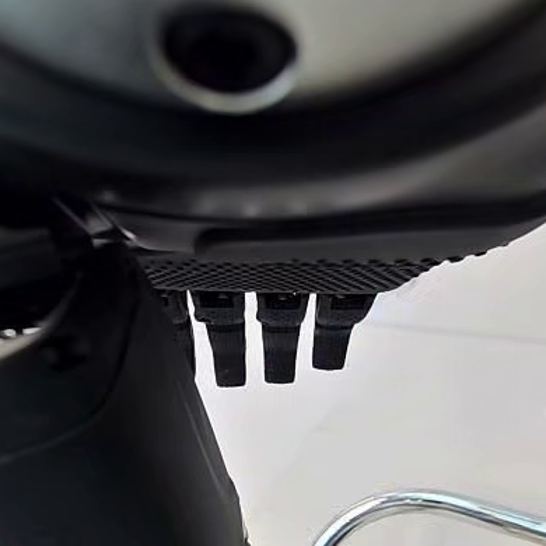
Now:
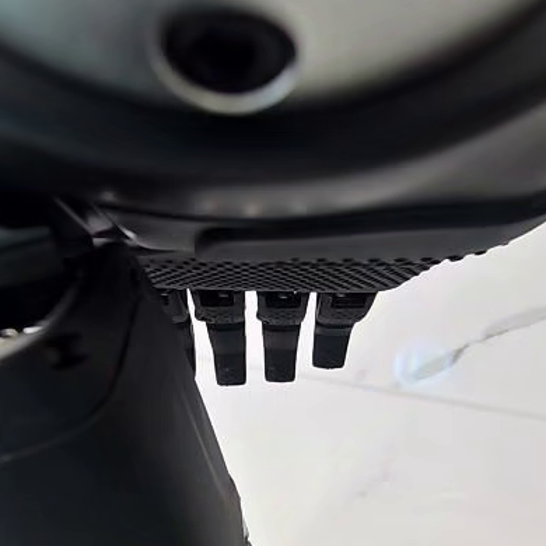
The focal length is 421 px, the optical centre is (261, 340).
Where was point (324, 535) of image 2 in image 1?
[291, 472]
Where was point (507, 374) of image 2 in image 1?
[467, 294]
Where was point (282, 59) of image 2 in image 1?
on the gripper
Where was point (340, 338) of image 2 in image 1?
on the gripper
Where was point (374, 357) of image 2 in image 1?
hidden
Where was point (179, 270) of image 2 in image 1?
on the gripper
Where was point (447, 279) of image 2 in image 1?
hidden
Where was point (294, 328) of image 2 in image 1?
on the gripper
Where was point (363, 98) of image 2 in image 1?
on the gripper
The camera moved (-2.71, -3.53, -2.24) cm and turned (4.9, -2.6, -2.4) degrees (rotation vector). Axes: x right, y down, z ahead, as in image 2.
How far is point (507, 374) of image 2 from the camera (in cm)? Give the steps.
Match in image 1: (467, 294)
Lens distortion: small
With the camera's turn undone = (467, 294) rotated by (-4.9, 2.6, 2.4) degrees = (491, 339)
Disparity in y = 339 − 374 = -35 px
Pixels from centre = 339 − 340 = -1 px
Depth = (focal length × move down − pixels from centre × move ahead) ÷ disparity = (421 × (-3.53) − (-1) × (-2.24)) ÷ (-35) = (-1486.13 − 2.24) ÷ (-35) = -1488.37 ÷ (-35) = 42.5 cm
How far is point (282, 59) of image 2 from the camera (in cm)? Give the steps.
Match in image 1: it moves with the camera, so can't triangulate
Depth by eye ≈ 4.5 cm
